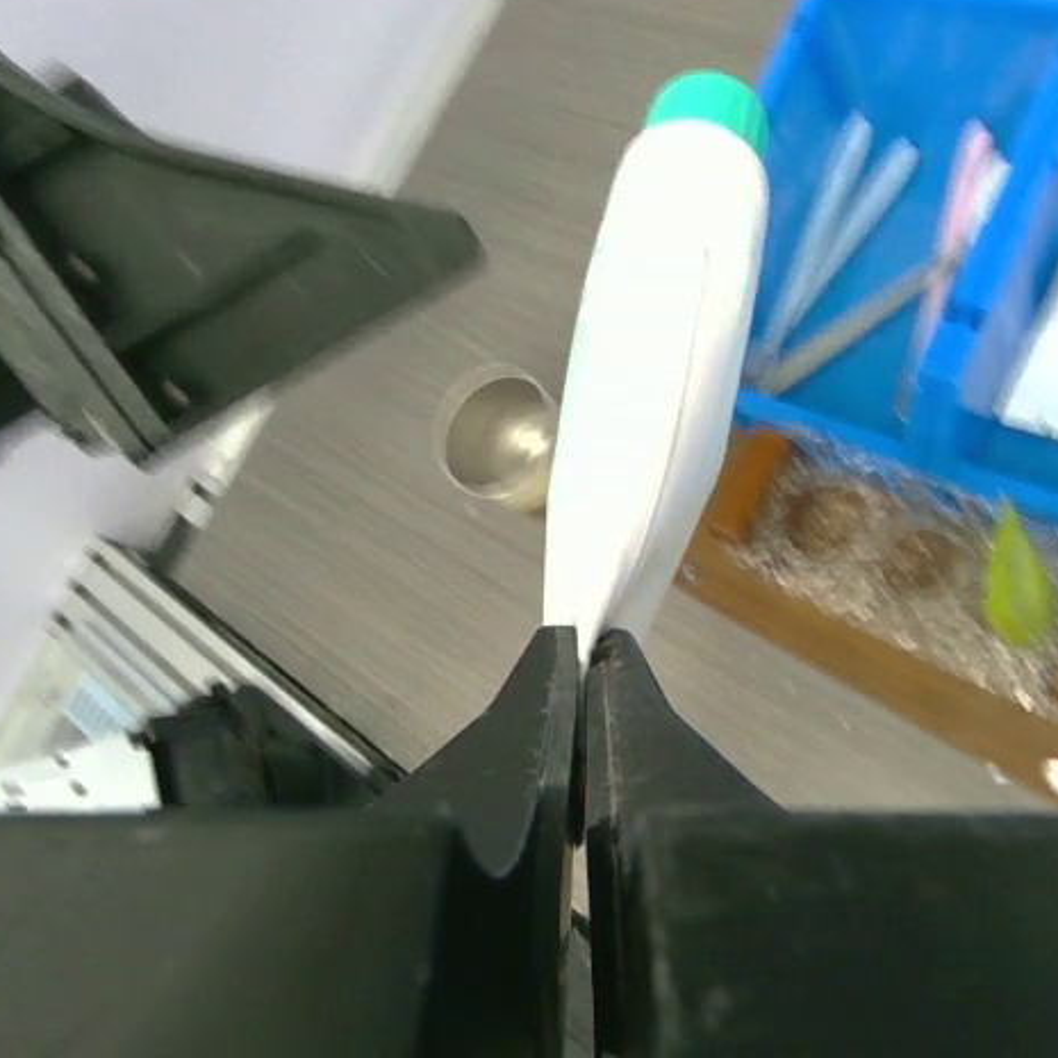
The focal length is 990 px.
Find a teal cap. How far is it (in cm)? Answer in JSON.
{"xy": [706, 96], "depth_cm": 20.1}
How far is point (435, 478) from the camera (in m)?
0.693
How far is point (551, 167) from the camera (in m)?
0.715
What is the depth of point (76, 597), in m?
0.812
